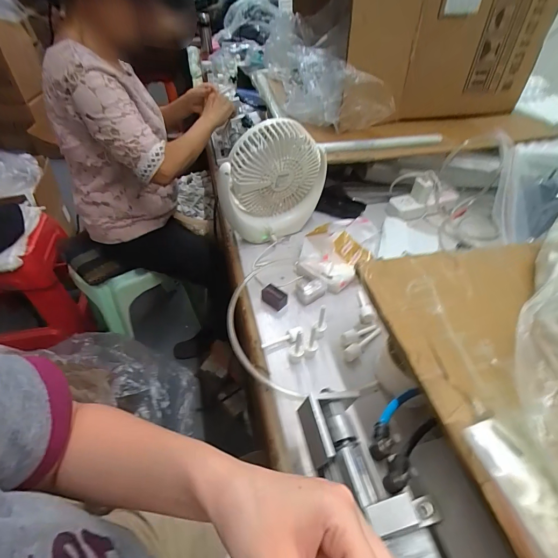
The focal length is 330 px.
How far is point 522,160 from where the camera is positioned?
694mm

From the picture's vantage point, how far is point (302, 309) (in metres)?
0.545

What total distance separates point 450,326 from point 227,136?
69.0cm

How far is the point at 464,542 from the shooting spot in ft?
0.938

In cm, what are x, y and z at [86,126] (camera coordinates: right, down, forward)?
(-40.4, -32.0, 69.9)

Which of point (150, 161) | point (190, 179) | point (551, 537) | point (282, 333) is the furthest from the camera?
point (190, 179)

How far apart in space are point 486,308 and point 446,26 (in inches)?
24.94

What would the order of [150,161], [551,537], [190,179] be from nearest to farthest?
1. [551,537]
2. [150,161]
3. [190,179]

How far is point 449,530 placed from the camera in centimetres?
29.5

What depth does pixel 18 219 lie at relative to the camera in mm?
1050

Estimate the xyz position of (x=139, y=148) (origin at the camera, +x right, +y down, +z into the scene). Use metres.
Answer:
(-0.283, -0.265, 0.677)

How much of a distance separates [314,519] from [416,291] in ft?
0.887

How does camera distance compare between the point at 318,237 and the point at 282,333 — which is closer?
the point at 282,333

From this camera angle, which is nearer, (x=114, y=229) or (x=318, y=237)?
(x=318, y=237)

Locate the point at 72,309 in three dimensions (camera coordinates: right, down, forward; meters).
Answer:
(-0.723, 0.106, 1.166)

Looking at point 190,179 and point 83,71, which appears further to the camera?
point 190,179

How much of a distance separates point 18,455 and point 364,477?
262 mm

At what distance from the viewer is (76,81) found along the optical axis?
63.9 cm

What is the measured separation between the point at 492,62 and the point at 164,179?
0.766 m

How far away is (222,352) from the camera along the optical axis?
1126 mm

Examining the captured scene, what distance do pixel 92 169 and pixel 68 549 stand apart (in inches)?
31.10

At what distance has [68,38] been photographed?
64.4 centimetres

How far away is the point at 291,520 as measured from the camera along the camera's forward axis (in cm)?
17.1
